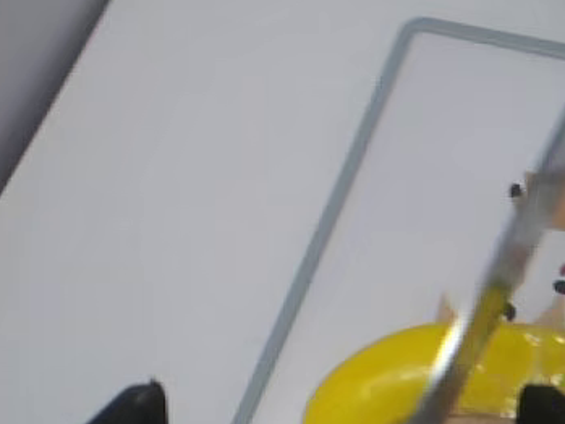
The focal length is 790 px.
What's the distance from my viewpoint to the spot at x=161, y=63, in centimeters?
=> 43.9 cm.
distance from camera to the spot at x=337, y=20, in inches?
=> 16.1 in.
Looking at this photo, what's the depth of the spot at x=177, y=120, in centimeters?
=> 42.2 cm.
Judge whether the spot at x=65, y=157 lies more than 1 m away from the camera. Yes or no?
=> No.
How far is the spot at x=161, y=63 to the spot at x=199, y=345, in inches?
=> 6.4 in.
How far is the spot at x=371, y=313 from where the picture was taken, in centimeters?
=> 34.4 cm.
